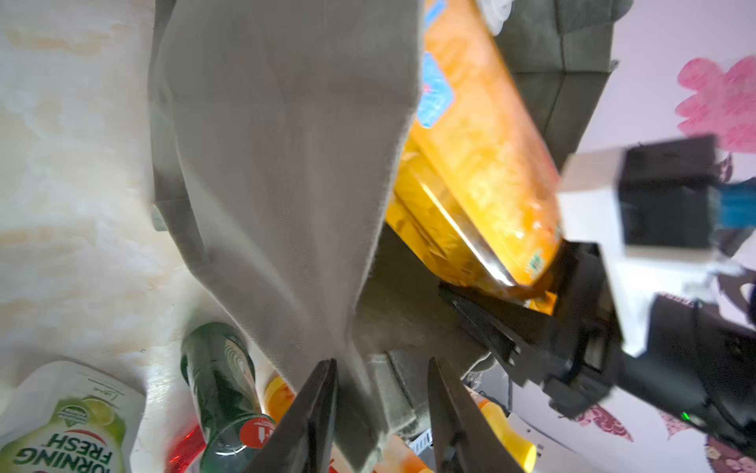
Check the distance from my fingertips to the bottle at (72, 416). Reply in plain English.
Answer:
The gap from the gripper tips to the bottle at (72, 416) is around 249 mm.
